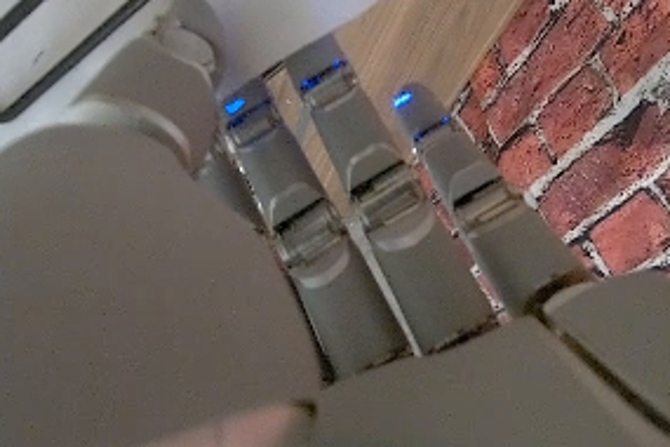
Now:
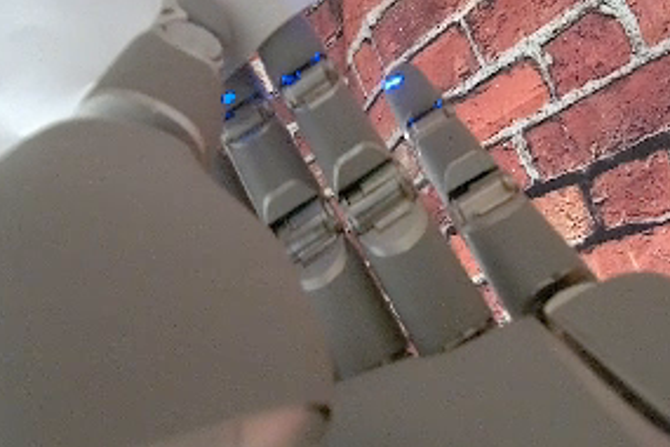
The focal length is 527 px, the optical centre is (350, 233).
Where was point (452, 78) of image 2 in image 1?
[648, 248]
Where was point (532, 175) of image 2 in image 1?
out of view
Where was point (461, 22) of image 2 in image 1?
[651, 187]
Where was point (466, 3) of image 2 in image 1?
[655, 168]
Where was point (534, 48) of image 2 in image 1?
out of view
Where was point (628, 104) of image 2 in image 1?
out of view
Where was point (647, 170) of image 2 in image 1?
out of view
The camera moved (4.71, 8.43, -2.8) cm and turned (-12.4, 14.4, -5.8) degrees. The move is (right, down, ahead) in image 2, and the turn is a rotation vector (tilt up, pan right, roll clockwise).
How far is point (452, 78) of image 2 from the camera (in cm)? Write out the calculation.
In image 1: (648, 248)
Lens distortion: small, but non-square pixels can throw off triangulation
Depth by eye: about 64.1 cm
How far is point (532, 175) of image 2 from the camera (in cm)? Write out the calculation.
In image 1: out of view, so can't triangulate
Depth by eye: about 60.5 cm
